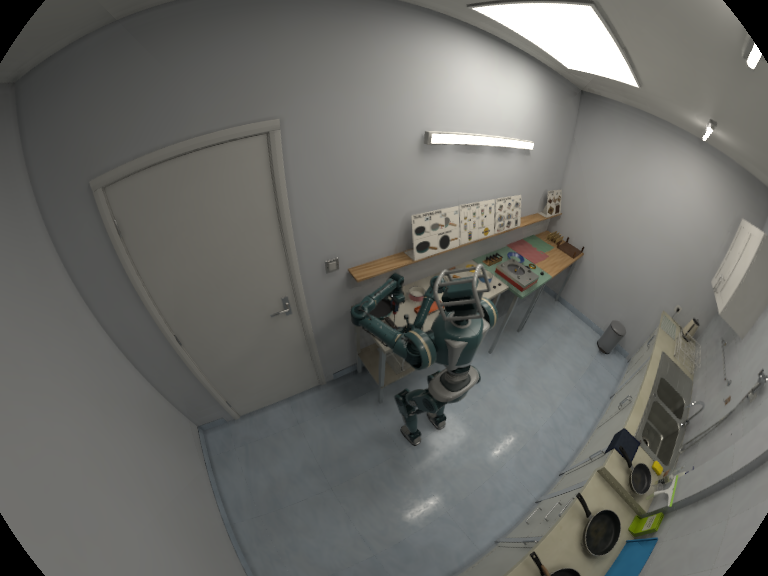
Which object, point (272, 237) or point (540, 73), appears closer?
point (272, 237)

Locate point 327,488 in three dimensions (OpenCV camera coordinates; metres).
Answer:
(-0.408, 1.448, 1.530)

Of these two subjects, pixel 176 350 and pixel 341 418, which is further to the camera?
pixel 341 418

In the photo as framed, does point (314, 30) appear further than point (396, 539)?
No

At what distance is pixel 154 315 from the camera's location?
105.0 cm

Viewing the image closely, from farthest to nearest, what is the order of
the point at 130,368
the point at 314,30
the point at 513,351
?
the point at 513,351, the point at 130,368, the point at 314,30

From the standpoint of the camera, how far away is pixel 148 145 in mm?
668

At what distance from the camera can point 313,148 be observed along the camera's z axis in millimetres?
1105

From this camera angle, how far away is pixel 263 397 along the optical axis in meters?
1.917

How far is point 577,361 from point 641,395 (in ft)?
4.299

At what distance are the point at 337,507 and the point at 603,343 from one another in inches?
129.07

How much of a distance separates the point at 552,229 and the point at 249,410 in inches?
154.36

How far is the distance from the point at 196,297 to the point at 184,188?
582mm

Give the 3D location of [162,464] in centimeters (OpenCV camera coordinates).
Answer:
(-126.6, 100.9, 91.5)

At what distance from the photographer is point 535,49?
1.131m

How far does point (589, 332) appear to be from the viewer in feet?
8.942

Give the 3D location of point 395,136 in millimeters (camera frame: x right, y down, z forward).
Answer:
(62, -813, 1282)

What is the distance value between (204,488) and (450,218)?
2617 millimetres

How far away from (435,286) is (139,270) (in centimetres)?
138.6

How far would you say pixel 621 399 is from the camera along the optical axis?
1.601 metres

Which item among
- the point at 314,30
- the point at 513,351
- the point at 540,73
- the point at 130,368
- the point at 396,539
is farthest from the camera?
the point at 513,351

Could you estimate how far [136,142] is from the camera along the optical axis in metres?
0.626

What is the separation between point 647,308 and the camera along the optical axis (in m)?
2.008
